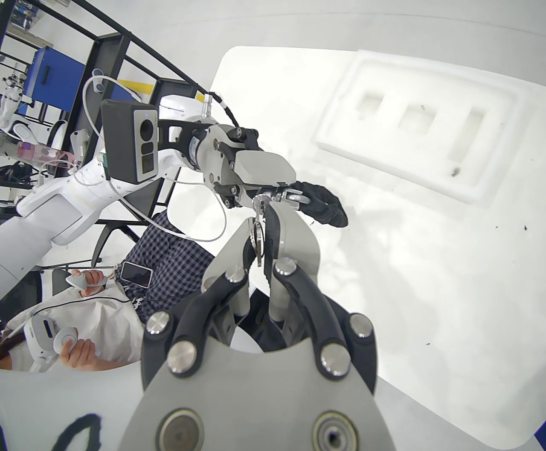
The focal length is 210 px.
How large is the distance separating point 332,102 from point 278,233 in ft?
1.44

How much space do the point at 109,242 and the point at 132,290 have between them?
1.63 meters

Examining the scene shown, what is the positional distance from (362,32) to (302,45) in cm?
33.9

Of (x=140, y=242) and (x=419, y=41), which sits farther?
(x=419, y=41)

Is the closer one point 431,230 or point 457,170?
point 457,170

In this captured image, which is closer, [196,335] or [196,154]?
[196,335]

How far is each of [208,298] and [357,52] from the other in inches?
21.48

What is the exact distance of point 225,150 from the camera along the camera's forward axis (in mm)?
197

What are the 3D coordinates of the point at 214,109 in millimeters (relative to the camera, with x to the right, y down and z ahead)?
(-160, -328, 618)

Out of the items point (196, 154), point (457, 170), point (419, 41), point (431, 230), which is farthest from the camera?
point (419, 41)

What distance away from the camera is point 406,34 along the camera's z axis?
35.96 inches

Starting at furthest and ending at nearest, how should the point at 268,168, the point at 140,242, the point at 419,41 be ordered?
the point at 419,41
the point at 140,242
the point at 268,168

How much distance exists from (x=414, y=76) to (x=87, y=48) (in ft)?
11.59

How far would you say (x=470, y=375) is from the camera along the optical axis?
0.31 meters

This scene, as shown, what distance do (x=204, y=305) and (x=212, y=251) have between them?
0.55 meters

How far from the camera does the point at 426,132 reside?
34.9 cm

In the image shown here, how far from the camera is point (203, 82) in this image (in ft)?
5.01

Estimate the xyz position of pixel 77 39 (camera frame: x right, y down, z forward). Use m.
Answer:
(-2.574, -2.402, 2.458)

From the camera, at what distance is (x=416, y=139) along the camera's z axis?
35.6cm

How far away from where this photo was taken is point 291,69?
50.6 cm

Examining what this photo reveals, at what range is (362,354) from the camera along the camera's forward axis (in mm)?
61

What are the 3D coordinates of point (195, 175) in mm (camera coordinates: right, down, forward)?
(-229, -129, 648)

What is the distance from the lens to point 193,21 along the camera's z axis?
165.7 cm
